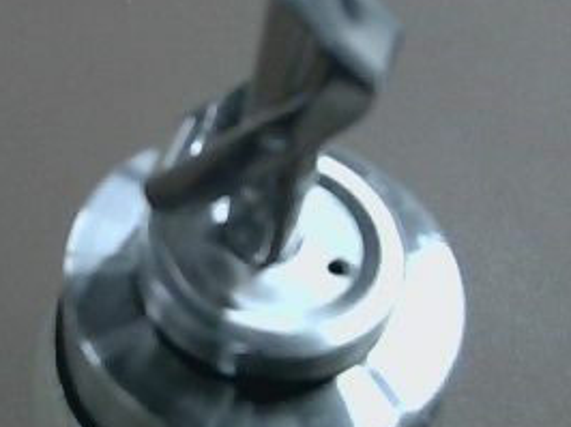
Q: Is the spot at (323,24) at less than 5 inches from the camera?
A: yes
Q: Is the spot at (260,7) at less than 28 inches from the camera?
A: yes
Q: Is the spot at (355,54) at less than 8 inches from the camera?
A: yes
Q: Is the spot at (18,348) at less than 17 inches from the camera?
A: yes
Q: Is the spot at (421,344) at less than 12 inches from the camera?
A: yes
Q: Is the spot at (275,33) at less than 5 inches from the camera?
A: yes
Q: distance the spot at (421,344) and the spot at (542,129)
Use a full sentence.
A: The spot at (421,344) and the spot at (542,129) sit about 10.9 inches from each other.
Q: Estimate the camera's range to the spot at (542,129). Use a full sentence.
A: The camera is separated from the spot at (542,129) by 15.3 inches.
